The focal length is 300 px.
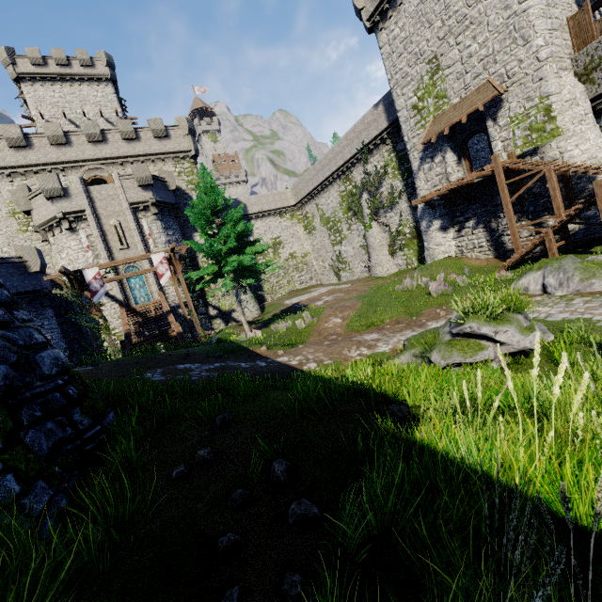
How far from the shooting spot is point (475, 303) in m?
7.87

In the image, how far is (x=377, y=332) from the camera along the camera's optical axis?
44.0 feet

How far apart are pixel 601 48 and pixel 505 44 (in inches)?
174

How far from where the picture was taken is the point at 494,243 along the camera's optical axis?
20688 millimetres

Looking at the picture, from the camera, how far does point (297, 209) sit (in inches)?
1876

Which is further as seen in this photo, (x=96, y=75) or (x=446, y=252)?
(x=96, y=75)

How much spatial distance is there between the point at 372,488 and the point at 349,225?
37621mm

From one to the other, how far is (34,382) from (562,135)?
2398 cm

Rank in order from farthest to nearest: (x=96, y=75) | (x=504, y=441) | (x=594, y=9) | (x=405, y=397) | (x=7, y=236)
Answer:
(x=96, y=75), (x=7, y=236), (x=594, y=9), (x=405, y=397), (x=504, y=441)

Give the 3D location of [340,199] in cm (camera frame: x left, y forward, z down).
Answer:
(-496, 3825, -1285)

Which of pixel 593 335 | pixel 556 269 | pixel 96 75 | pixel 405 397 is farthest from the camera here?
pixel 96 75

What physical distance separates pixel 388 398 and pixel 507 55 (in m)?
22.2

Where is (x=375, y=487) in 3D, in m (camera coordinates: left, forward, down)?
(-0.65, 2.60, 1.61)

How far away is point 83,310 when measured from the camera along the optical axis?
691 inches

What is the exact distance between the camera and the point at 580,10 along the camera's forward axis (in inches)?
633

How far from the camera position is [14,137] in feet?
86.4

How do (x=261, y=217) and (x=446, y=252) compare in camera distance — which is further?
(x=261, y=217)

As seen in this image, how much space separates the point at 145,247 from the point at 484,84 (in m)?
28.4

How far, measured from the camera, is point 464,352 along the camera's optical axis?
7.47 m

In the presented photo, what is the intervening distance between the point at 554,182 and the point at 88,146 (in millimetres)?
37274

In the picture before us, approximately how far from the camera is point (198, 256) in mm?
33219

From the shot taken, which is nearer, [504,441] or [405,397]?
[504,441]

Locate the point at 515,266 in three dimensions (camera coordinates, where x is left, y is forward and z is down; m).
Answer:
(-12.41, 17.38, -1.98)
